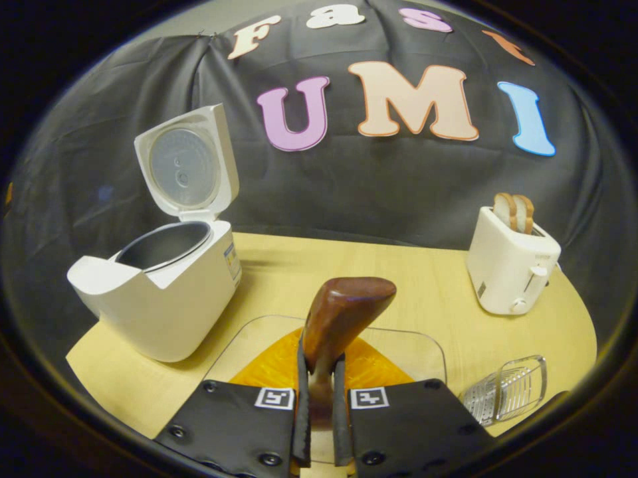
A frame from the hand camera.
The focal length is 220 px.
Which one is closer to the lens, the spot at (229,336) or the spot at (367,102), in this image? The spot at (229,336).
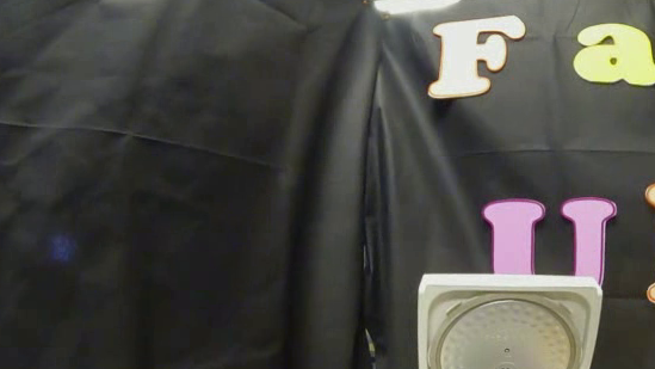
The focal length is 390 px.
Which one is closer to the lens, the spot at (298,137) or the spot at (111,253), in this image? The spot at (111,253).
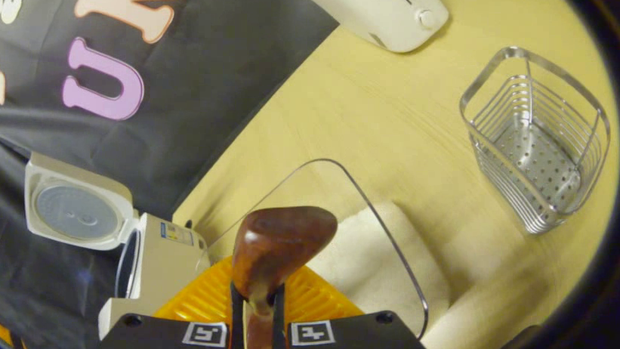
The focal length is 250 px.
Which one is closer to the lens, the spot at (202,146) or the spot at (269,228), in this image? The spot at (269,228).
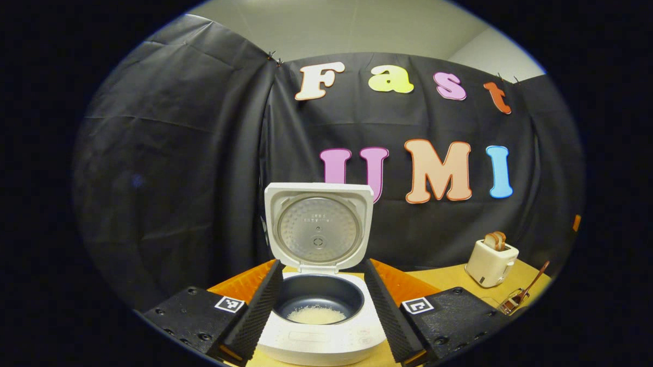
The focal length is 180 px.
Which one is closer to the lens, the spot at (263,139) or the spot at (450,120), in this image? The spot at (450,120).
